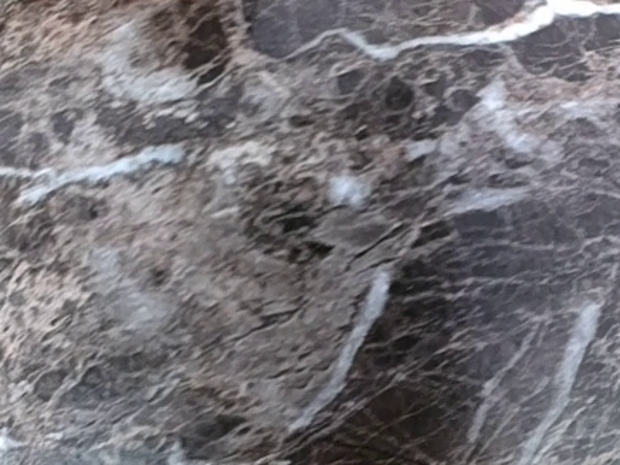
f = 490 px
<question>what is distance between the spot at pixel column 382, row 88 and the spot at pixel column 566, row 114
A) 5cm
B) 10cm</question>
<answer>A) 5cm</answer>
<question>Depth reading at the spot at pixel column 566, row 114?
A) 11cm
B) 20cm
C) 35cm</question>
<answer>A) 11cm</answer>
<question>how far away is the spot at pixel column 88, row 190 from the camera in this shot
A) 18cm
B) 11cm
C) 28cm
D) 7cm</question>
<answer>B) 11cm</answer>
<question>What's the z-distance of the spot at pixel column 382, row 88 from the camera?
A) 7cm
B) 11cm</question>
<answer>B) 11cm</answer>
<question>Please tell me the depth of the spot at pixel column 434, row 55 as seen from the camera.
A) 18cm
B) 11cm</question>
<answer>B) 11cm</answer>
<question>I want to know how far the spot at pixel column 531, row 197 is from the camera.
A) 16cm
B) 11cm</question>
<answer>B) 11cm</answer>
